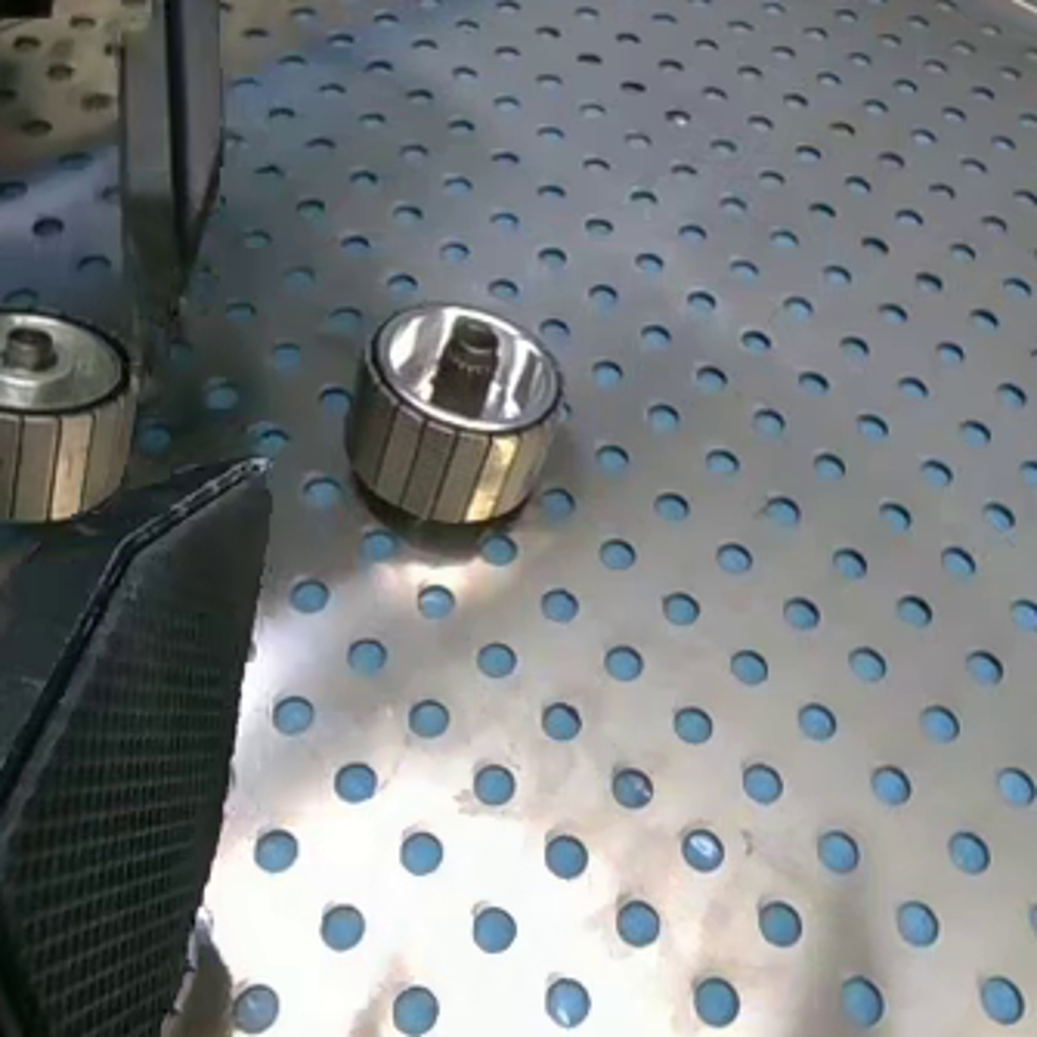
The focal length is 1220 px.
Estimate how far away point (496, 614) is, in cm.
20.6
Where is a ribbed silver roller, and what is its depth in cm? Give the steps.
Pixel: (459, 388)
Opposite edges: (429, 517), (477, 309)
Apparent size = √((477 - 429)² + (517 - 309)²) = 213 px
Physical size ≈ 3.7 cm
Distance = focal length · physical size / apparent size = 1220 · 3.7 / 213 = 21.2 cm
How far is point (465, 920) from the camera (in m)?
0.17
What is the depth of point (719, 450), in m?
0.23
